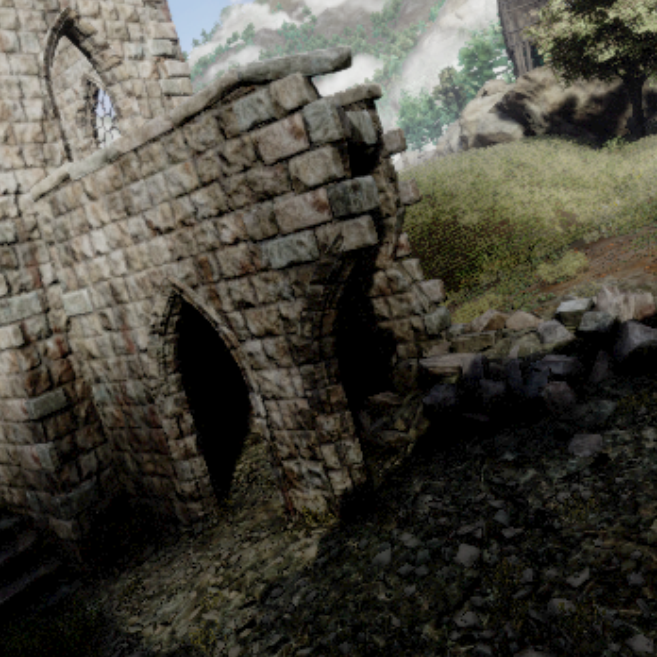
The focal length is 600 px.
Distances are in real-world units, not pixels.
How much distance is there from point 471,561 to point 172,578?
169 inches

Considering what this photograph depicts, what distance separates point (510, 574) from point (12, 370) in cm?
770

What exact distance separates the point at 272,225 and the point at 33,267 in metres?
4.89

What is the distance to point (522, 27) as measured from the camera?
41.1 m

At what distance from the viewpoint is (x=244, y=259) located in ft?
24.8

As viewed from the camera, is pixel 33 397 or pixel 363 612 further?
pixel 33 397

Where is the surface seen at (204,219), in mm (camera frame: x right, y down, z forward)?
(-1636, -1433, 7693)

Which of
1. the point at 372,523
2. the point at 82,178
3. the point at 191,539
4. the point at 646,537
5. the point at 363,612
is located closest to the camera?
the point at 646,537

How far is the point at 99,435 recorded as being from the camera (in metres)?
10.2

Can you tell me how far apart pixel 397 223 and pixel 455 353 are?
2276 millimetres

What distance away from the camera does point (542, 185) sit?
17.2m

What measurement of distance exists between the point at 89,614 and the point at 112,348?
3816 millimetres

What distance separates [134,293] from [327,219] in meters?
3.68

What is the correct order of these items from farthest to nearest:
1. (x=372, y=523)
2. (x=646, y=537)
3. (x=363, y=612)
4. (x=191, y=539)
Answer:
(x=191, y=539) > (x=372, y=523) > (x=363, y=612) > (x=646, y=537)

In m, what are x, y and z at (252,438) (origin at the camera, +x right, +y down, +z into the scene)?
(-1.65, 2.25, 12.68)

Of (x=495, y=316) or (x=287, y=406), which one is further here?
(x=495, y=316)

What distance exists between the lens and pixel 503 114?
35.8 m

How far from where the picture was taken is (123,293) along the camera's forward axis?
29.5 feet

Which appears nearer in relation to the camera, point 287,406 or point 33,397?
point 287,406

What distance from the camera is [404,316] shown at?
1031 cm

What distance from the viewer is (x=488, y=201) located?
16.6 m

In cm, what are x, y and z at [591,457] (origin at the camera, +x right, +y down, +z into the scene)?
(260, 127, 691)

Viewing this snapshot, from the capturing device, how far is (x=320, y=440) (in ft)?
25.2
